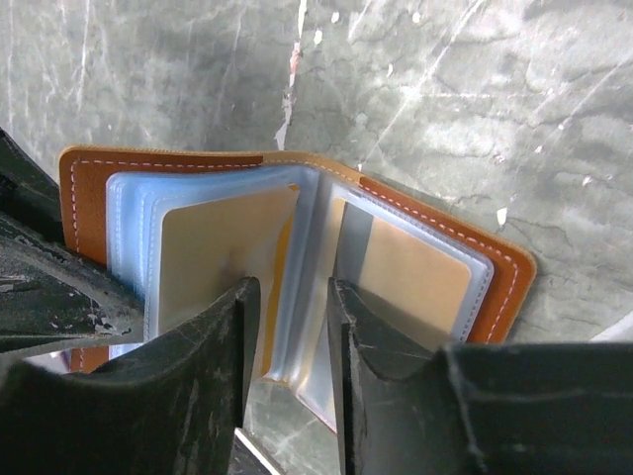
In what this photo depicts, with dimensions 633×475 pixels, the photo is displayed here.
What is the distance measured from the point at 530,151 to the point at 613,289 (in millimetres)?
37

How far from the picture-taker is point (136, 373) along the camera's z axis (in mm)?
70

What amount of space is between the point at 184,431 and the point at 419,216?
85 millimetres

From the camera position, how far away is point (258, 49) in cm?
16.0

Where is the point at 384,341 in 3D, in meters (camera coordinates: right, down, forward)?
(0.014, 0.021, 0.088)

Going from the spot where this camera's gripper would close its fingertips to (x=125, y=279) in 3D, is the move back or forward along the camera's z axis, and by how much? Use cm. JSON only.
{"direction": "back", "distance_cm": 2.5}

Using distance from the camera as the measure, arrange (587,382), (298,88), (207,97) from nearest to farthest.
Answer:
(587,382)
(298,88)
(207,97)

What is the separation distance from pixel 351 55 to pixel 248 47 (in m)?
0.05

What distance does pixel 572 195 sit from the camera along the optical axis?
102mm

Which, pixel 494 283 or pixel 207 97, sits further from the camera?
pixel 207 97

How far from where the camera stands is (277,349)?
0.17m

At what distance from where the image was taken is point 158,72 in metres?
0.21

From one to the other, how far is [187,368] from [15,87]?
0.42 metres

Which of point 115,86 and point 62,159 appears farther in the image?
point 115,86

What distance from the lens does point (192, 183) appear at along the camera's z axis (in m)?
0.12

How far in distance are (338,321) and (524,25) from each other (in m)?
0.08

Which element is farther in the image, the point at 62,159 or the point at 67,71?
the point at 67,71

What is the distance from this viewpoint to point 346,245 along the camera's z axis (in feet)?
0.48

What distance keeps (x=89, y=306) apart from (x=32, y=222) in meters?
0.03

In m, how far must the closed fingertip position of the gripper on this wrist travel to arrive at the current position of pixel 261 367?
0.04

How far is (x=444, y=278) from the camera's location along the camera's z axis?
0.12 metres

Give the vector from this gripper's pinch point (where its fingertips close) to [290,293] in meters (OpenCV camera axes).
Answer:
(-0.001, 0.003, 0.013)

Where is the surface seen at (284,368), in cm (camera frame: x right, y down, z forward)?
(-1.4, 5.5, 18.0)

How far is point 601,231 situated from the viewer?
0.10m

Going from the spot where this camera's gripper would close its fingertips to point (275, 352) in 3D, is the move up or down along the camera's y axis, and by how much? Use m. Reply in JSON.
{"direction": "down", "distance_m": 0.029}

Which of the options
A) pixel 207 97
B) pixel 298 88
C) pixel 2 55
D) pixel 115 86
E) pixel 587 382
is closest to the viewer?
pixel 587 382

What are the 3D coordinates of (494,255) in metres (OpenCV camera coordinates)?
(0.046, 0.005, 0.111)
